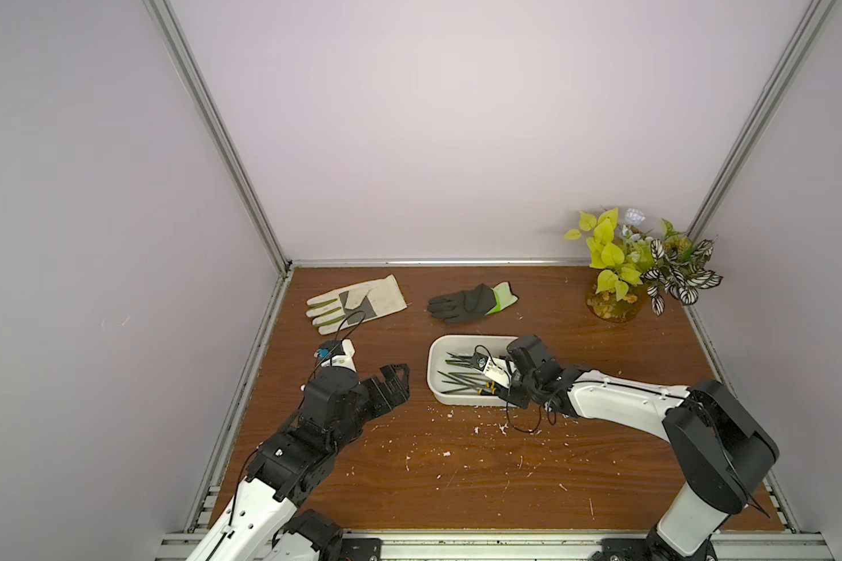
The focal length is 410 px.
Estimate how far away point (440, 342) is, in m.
0.985
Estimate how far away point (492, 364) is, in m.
0.821
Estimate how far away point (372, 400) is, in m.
0.662
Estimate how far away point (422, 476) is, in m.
0.858
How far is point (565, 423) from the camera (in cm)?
92.3
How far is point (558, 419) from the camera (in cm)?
92.9
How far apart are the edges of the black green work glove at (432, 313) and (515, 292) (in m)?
0.241
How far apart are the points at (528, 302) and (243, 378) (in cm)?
77.2
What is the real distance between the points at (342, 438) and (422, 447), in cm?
34.7
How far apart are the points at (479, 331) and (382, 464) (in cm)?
40.6
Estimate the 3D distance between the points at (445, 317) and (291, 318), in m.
0.417
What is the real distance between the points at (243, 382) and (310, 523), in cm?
50.7
